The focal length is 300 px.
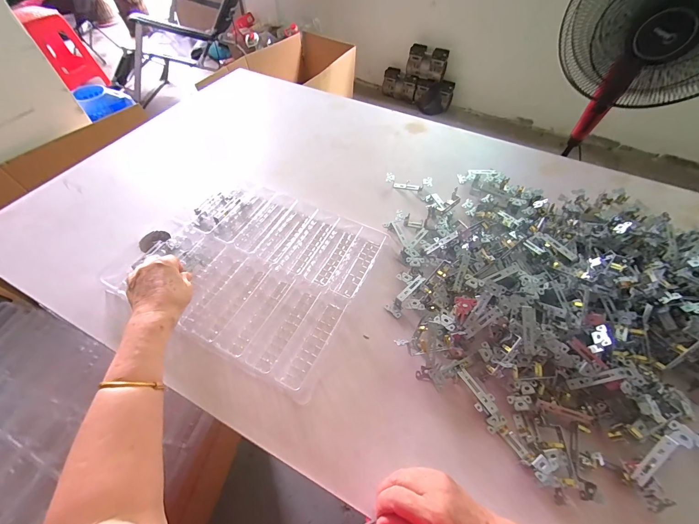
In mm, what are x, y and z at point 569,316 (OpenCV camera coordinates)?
(348, 87, 472)

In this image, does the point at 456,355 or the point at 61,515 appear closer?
the point at 61,515

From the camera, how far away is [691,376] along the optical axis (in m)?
0.462

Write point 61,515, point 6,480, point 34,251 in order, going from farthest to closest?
1. point 34,251
2. point 6,480
3. point 61,515

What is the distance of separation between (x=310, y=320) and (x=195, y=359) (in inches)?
7.67

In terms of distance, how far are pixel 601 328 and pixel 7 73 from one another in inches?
85.63

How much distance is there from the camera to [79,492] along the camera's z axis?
0.862ft

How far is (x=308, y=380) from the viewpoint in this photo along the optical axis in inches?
18.00

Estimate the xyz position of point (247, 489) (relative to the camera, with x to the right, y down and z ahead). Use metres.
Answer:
(-0.313, 0.699, 0.913)

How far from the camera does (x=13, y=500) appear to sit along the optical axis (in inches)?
17.83

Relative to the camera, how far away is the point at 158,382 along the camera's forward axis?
1.166 ft

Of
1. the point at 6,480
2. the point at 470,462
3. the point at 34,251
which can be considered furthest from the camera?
the point at 34,251

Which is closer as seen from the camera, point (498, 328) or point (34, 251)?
point (498, 328)

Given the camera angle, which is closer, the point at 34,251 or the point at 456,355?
the point at 456,355

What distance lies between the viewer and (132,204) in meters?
0.681

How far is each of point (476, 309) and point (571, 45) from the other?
0.932 m

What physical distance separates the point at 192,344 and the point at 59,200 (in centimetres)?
52.1

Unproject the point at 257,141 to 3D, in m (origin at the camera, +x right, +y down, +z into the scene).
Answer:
(-0.259, -0.337, 0.837)

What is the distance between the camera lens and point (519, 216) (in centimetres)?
65.3

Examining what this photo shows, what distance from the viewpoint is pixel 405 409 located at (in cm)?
44.2

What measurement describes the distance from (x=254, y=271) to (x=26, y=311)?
1.706 feet

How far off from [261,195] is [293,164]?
0.505ft

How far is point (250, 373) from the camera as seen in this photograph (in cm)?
46.4
